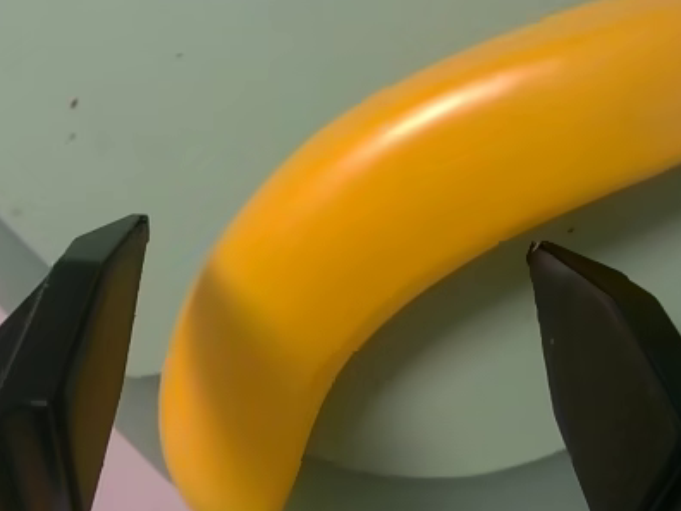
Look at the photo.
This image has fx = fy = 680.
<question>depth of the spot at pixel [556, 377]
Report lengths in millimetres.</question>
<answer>Its depth is about 117 millimetres.</answer>
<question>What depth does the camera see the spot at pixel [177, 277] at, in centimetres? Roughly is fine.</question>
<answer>About 18 centimetres from the camera.</answer>
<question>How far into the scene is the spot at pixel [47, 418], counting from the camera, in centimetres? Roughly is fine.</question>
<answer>Depth: 8 centimetres.</answer>
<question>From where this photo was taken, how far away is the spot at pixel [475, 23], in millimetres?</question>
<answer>150 millimetres.</answer>
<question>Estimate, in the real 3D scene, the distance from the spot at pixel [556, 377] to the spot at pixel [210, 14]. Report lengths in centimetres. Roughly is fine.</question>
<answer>That's roughly 12 centimetres.</answer>
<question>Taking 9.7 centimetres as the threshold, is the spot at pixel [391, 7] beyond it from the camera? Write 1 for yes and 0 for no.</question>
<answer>1</answer>
